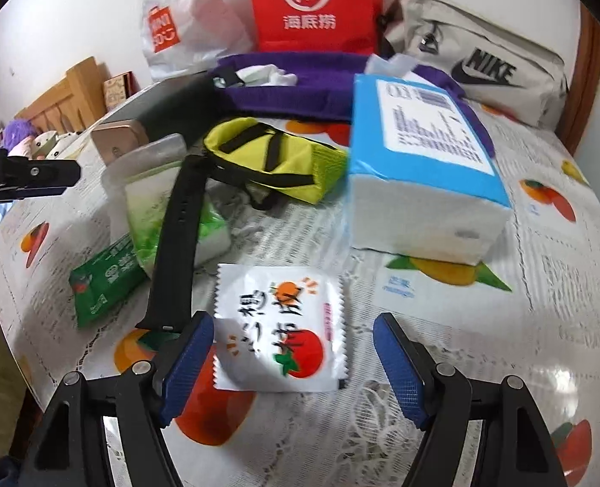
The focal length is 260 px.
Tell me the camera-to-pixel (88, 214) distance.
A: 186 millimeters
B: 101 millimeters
A: 186 millimeters
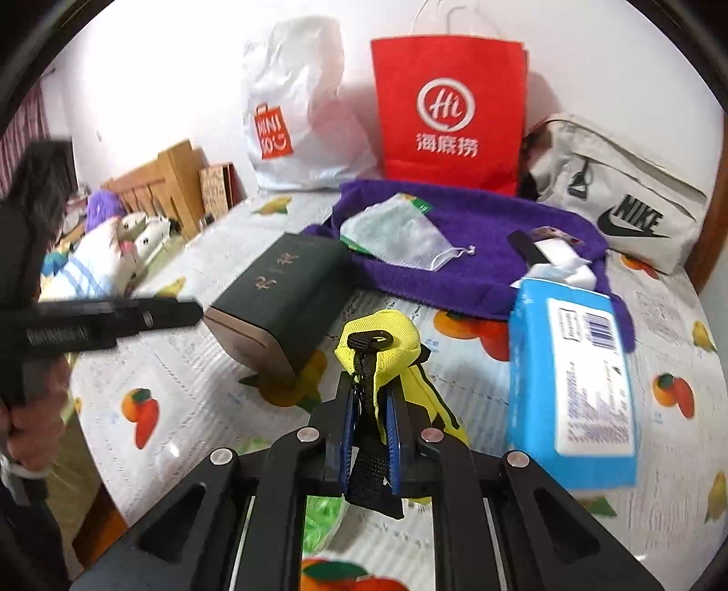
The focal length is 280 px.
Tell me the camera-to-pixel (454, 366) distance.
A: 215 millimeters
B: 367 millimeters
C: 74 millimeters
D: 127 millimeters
A: 215 millimeters
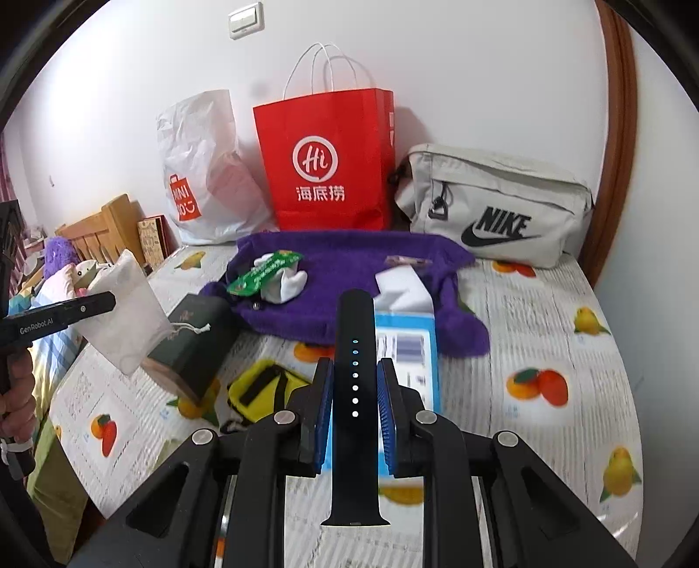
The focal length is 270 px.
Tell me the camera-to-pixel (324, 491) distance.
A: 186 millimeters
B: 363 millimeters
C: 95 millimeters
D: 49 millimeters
A: 186 millimeters
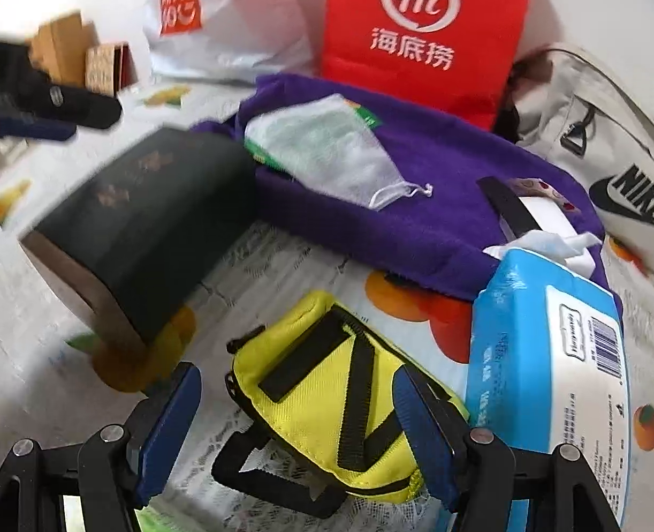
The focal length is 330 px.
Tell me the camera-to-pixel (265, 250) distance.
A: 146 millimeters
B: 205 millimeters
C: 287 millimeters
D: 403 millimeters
B: 205 millimeters
